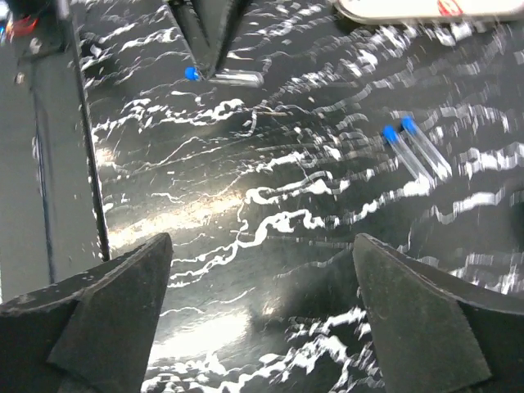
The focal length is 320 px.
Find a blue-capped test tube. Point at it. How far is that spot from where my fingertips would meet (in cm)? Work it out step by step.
Where the fingertips would meet: pixel (261, 241), depth ≈ 14.9 cm
Blue-capped test tube: pixel (421, 141), depth ≈ 38.5 cm
Forward = object depth - fingertip depth = 38.5 - 14.9 = 23.6 cm
Right of the fingertips ≈ 19.0 cm
Down from the fingertips ≈ -9.0 cm
Total distance = sqrt(forward^2 + right^2 + down^2) = sqrt(23.6^2 + 19.0^2 + (-9.0)^2) = 31.6 cm
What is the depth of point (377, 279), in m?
0.118
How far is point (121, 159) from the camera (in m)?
0.407
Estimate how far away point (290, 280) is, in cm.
34.4
